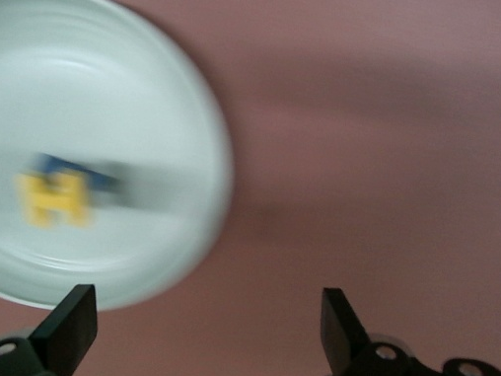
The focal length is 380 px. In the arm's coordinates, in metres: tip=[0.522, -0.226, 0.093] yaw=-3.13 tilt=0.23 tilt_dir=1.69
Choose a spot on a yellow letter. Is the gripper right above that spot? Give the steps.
Yellow letter: at (57, 198)
Where the gripper would land: (213, 228)
Error right in the image ≈ -0.084 m
Error up in the image ≈ 0.028 m
Image right, in the arm's axes = (cos(yaw), sin(yaw)) = (cos(-3.13), sin(-3.13)) = (-1.000, -0.012)
Image up, in the arm's axes = (-sin(yaw), cos(yaw)) = (0.012, -1.000)
Move = error right · image right + error up · image up = -0.084 · (-1.000, -0.012) + 0.028 · (0.012, -1.000) = (0.084, -0.027) m
New position = tip + move = (0.522, -0.226) + (0.084, -0.027) = (0.606, -0.253) m
Distance to move = √(0.084² + (-0.027)²) = 0.088 m
Lined up (within 0.02 m)? 0.088 ≥ 0.02, so no
